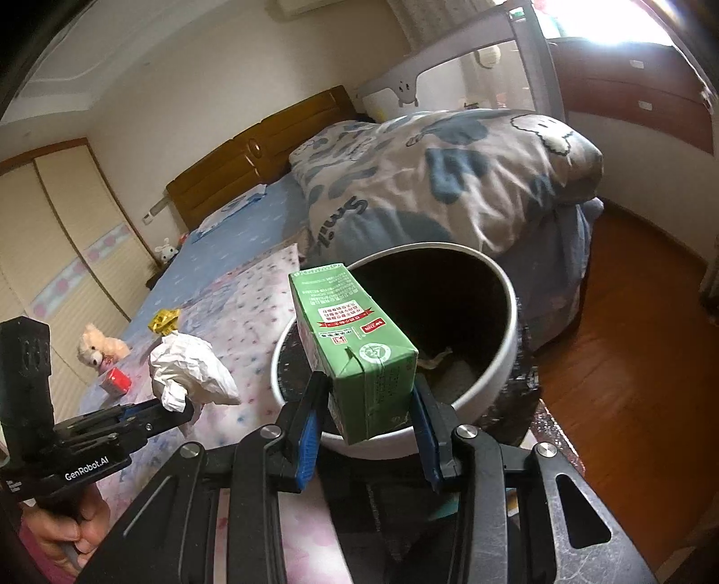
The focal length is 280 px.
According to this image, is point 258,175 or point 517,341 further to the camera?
point 258,175

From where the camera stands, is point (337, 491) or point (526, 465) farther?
point (337, 491)

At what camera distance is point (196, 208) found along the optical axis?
2020mm

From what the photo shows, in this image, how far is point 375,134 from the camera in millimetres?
1007

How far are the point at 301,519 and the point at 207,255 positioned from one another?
4.418 ft

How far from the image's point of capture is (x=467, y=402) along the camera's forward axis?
130mm

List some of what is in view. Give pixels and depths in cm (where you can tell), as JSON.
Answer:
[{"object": "green drink carton", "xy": [357, 348], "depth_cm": 9.9}, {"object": "small red carton", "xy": [116, 380]}, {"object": "grey trash bin", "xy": [506, 364], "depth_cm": 14.4}, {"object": "teddy bear", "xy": [97, 351]}]

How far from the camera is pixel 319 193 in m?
0.654

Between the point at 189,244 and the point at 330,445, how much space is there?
2.180 m

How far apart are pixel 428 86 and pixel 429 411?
1.277m

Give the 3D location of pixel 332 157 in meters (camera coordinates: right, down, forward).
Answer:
(-0.160, -0.740, 1.205)

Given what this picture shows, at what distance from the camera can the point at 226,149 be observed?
1834 millimetres

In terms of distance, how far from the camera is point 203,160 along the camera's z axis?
182.4 cm

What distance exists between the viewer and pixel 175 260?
5.306ft

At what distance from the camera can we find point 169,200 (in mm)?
1942

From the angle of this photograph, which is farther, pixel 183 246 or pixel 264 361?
pixel 183 246

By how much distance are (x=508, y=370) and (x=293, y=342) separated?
187 millimetres

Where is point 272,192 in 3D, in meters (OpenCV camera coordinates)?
(-0.628, -0.791, 1.691)
